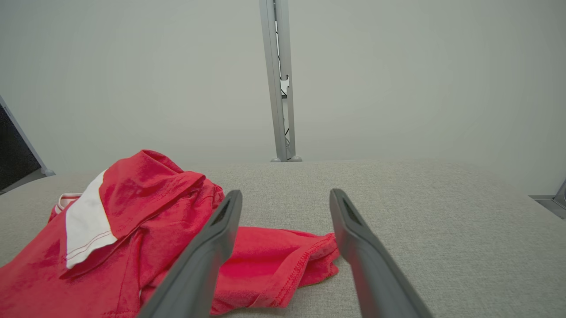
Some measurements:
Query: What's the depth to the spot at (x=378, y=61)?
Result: 0.601 m
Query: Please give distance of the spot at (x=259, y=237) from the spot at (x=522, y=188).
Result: 1.016 m
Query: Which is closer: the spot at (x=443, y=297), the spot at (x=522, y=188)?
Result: the spot at (x=443, y=297)
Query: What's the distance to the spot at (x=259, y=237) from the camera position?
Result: 0.222 m
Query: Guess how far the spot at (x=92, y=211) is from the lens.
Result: 0.209 m
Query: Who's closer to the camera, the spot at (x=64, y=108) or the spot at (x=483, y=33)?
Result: the spot at (x=483, y=33)
